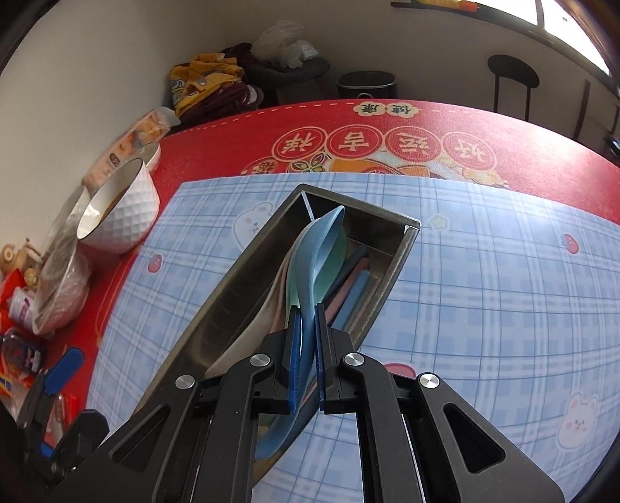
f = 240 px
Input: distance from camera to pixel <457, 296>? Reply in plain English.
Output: Pixel <457, 296> sits about 14.4 cm away.
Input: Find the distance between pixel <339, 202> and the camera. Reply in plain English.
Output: 16.4 cm, roughly.
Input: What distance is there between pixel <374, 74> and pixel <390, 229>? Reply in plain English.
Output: Roughly 95.8 cm.
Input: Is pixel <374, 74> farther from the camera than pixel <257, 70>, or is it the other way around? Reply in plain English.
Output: Pixel <374, 74> lies farther out.
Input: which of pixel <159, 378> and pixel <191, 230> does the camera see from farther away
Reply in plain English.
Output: I'd go with pixel <191, 230>.
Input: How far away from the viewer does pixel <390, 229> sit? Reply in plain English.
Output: 14.9 cm or so.
